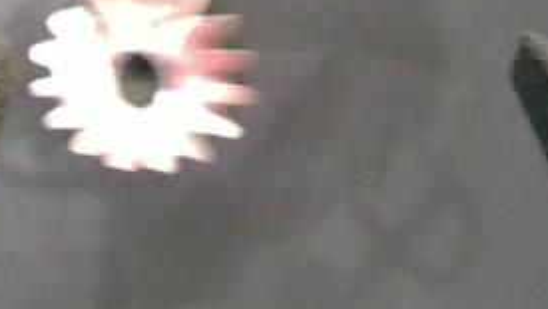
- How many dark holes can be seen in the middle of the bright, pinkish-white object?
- There is one dark hole.
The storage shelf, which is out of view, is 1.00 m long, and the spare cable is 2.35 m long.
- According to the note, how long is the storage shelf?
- The storage shelf is 1.00 m long.
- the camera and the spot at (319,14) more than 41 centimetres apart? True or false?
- False.
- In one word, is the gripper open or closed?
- Open
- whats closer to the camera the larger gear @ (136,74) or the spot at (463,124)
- The larger gear @ (136,74).
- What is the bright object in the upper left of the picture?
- It is a gear.
